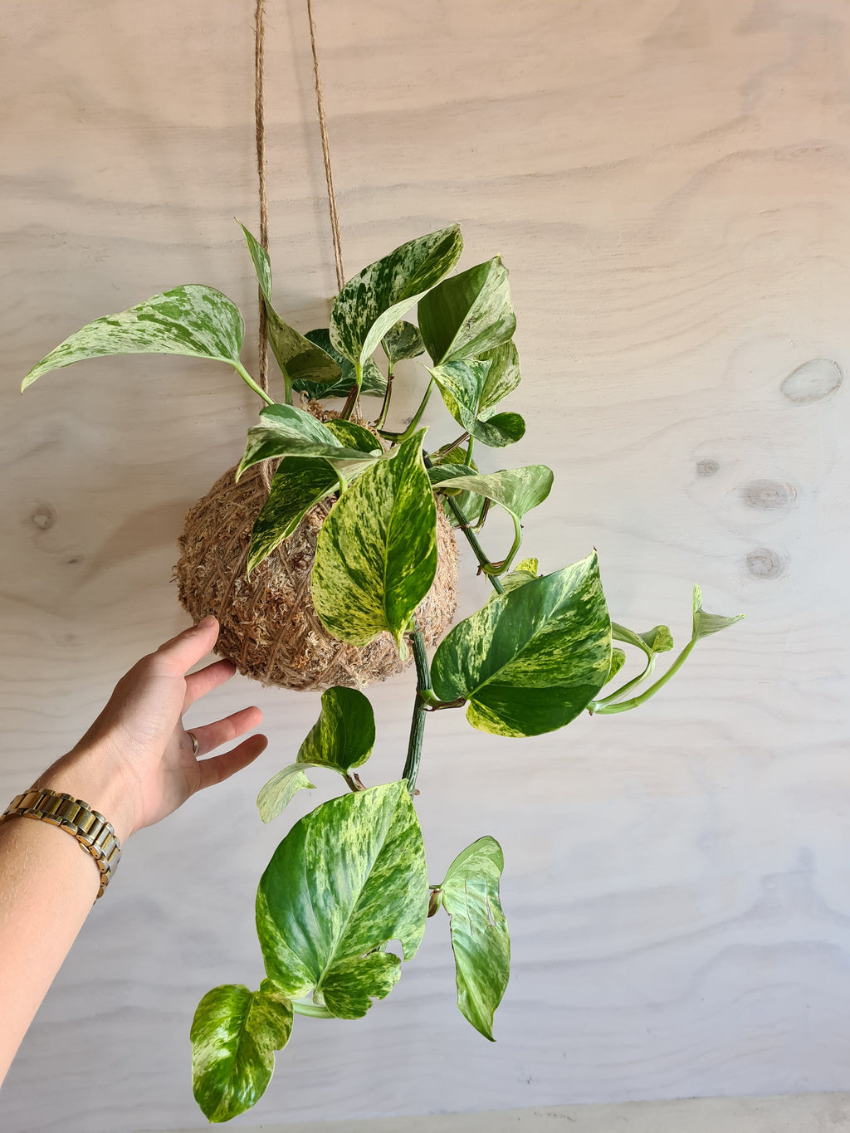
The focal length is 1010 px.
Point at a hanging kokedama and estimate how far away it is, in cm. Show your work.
Pixel: (378, 599)
Endpoints: (363, 1014), (391, 253)
Span in the image = √((391 − 363)² + (1014 − 253)²) = 762 px
True span ≈ 48.4 cm
Distance = focal length × true span / span in the image = 1010 × 48.4 / 762 = 64.2 cm
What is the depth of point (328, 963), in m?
0.588
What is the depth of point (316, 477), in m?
0.632
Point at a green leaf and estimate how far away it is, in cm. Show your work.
Pixel: (344, 897)
Endpoints: (312, 990), (387, 784)
Span in the image = √((387 − 312)² + (990 − 784)²) = 219 px
True span ≈ 12.8 cm
Distance = focal length × true span / span in the image = 1010 × 12.8 / 219 = 59.0 cm
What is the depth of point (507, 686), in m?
0.630
